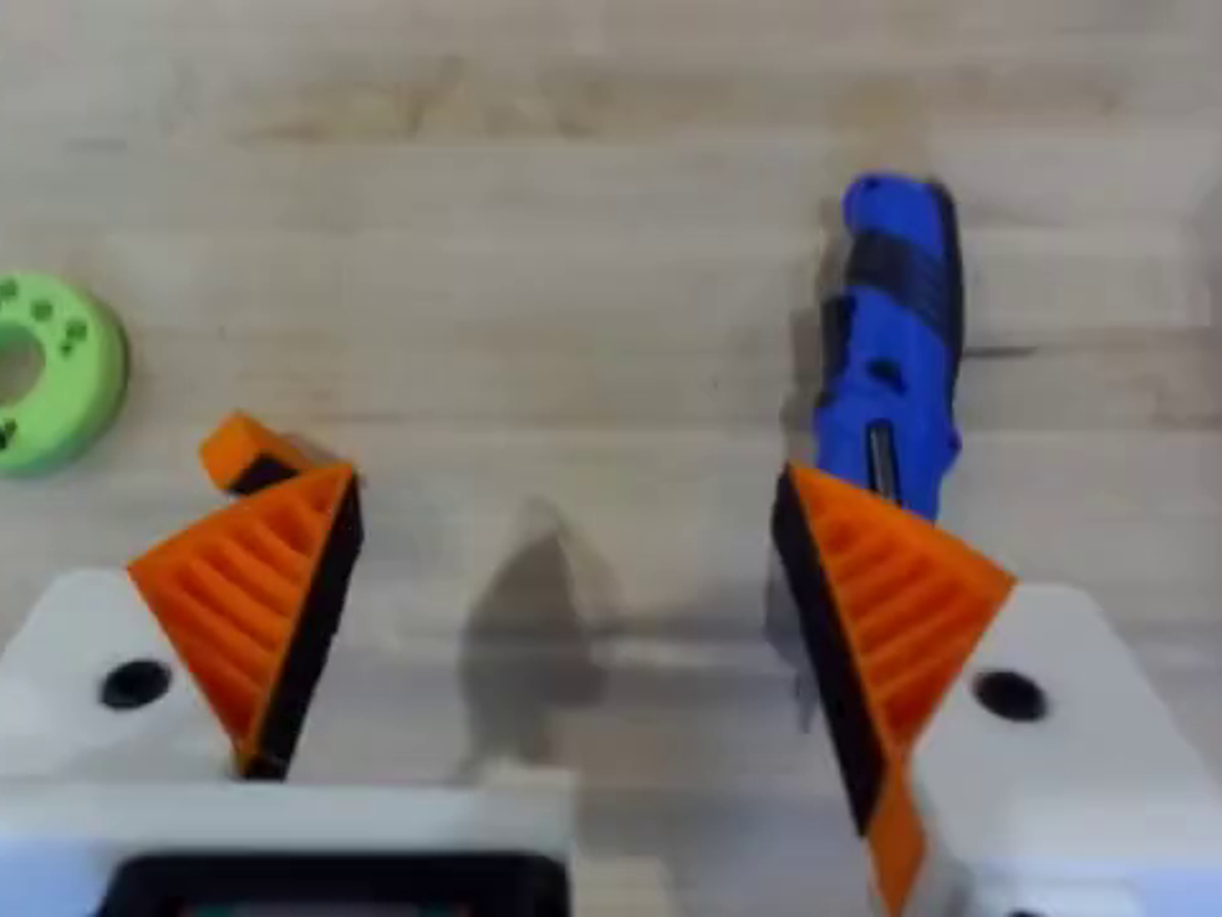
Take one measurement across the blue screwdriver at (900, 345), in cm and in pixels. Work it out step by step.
Actual size ≈ 5.2 cm
Edges: (821, 342), (961, 348)
Size in the image = √((961 - 821)² + (348 - 342)²) = 140 px
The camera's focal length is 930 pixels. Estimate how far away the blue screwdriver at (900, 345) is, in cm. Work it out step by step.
Depth = focal length × actual size / size in the image = 930 × 5.2 / 140 = 34.5 cm
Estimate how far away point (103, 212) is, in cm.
42.9
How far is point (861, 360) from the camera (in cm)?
35.7
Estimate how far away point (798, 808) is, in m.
0.358
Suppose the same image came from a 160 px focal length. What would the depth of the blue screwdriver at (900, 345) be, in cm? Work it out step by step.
Depth = focal length × actual size / size in the image = 160 × 5.2 / 140 = 5.9 cm
